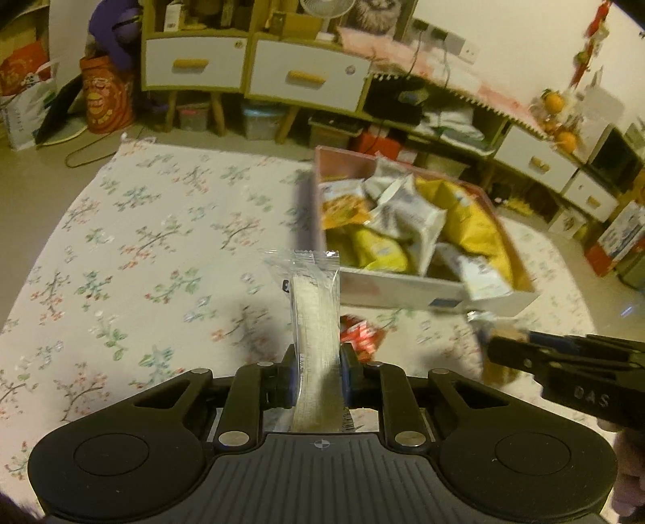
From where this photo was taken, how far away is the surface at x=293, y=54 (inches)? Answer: 29.0 in.
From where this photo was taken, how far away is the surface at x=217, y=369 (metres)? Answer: 0.209 m.
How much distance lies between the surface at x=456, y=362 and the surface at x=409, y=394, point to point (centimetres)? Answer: 20.5 cm.
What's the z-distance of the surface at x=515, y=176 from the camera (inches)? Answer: 45.3 in.
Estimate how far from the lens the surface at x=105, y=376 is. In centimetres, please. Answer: 17.7 cm.
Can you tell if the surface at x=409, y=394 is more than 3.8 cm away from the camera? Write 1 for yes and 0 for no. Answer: 1
